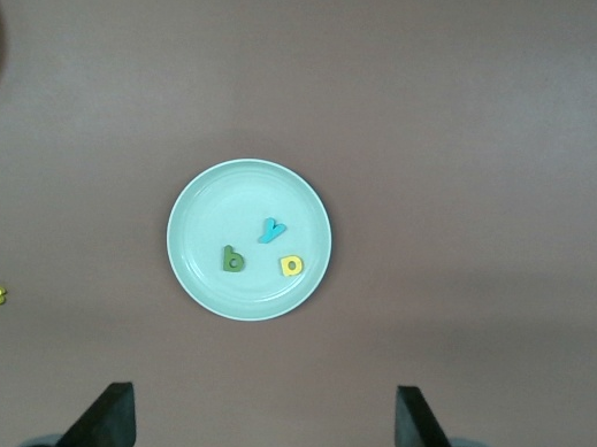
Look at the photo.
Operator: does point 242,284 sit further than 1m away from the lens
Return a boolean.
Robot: False
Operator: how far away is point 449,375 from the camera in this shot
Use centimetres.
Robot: Depth: 58.3cm.
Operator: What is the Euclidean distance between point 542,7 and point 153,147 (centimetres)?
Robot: approx 49.2cm
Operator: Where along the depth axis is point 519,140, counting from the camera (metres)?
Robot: Somewhere near 0.543m.
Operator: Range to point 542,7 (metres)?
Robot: Point 542,7 sits about 0.524m away.
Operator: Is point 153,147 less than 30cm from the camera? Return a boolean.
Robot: False
